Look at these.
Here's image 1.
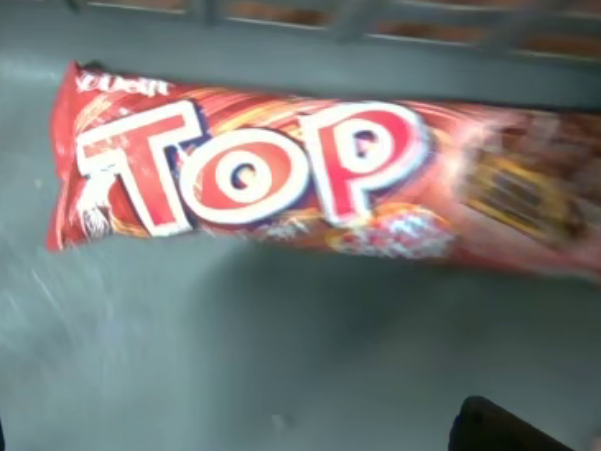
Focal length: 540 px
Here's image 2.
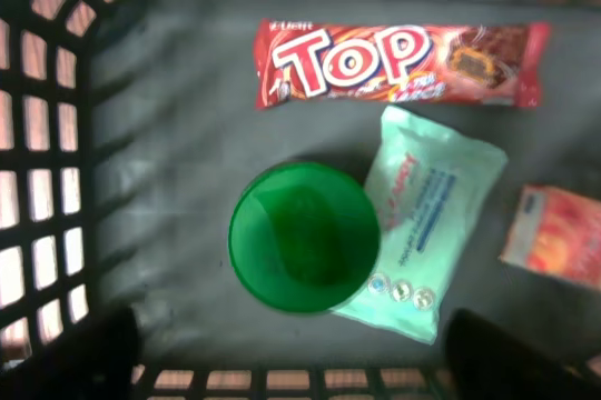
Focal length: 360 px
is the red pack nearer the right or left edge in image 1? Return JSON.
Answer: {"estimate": "right"}
